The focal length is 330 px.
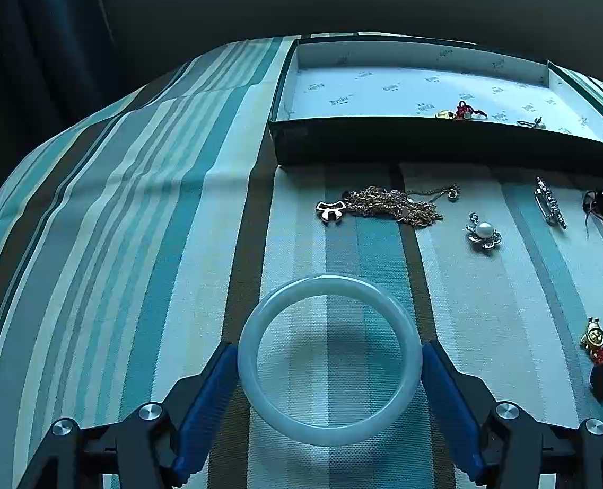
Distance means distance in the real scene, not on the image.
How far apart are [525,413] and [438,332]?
0.236ft

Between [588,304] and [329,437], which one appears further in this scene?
[588,304]

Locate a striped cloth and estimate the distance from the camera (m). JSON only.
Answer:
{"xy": [118, 251], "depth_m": 0.191}

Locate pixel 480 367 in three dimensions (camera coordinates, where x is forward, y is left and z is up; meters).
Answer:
(0.120, -0.078, -0.054)

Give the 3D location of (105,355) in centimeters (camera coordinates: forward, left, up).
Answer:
(14.5, 10.6, -5.6)

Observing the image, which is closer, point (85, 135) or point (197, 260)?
point (197, 260)

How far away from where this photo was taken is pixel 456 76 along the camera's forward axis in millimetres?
308

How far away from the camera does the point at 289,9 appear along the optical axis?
2.097ft

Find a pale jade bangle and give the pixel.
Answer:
[330, 359]

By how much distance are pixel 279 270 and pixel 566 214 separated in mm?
194

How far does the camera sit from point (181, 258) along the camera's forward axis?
0.589 feet

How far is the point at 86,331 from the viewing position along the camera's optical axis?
0.155 metres

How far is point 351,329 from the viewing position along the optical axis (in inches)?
5.58

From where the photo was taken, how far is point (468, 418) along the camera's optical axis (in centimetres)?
6.8

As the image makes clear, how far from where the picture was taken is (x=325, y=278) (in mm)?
132

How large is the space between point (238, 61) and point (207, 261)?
1.315 ft

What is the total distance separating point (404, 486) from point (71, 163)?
0.396 m

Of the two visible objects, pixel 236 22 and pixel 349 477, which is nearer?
pixel 349 477

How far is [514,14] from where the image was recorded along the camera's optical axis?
537 mm
